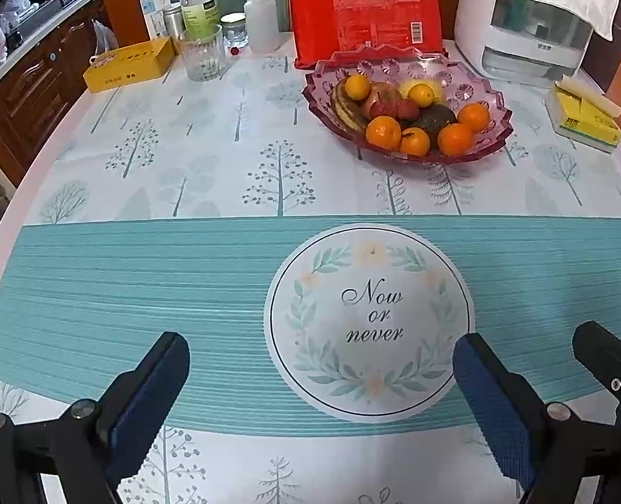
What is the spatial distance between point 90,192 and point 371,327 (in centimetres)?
41.6

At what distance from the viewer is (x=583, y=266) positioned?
13.31 inches

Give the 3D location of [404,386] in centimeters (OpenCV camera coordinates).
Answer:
(8.3, 12.0, 28.8)

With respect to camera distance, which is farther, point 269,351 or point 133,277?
point 133,277

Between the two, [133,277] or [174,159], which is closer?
[133,277]

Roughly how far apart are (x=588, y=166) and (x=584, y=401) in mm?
384

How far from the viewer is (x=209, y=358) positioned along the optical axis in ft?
1.008

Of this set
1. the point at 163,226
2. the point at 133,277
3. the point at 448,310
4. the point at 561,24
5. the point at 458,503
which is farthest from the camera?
the point at 561,24

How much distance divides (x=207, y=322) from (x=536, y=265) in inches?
14.36

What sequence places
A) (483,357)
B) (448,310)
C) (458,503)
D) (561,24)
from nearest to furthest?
(483,357)
(458,503)
(448,310)
(561,24)

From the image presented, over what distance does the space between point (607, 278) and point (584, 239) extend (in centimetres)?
6.2

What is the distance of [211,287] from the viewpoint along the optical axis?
346 millimetres

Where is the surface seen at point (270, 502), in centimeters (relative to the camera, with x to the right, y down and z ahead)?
(-3.4, 21.0, 23.8)

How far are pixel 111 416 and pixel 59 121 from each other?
70.17 inches

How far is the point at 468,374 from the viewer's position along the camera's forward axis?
0.327ft

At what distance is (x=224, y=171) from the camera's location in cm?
42.9

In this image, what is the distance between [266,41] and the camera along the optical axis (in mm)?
584

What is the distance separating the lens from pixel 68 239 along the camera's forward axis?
1.259 ft

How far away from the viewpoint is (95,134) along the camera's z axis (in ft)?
1.636

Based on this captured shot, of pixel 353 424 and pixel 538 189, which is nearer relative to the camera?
pixel 353 424

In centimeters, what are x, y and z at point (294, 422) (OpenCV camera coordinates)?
(-1.4, 14.7, 27.6)

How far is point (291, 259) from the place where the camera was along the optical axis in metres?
0.361

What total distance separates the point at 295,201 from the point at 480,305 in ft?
0.765
